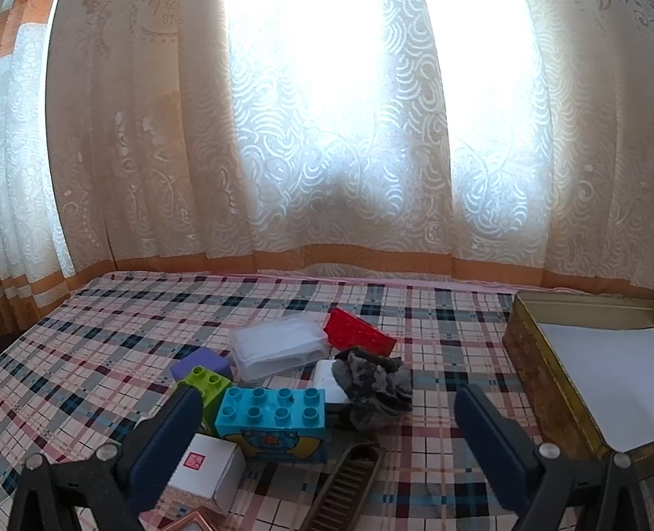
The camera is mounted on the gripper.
How much distance lies between pixel (555, 163) and pixel (81, 329), point to point (mm)? Leave out the unit.
666
I want to know how far pixel (161, 503) is from the camera. Report lengths in mm. Leave out the unit.
119
What is the direct line distance between pixel (318, 114) and pixel (548, 353) (mm)? Leave out the unit.
369
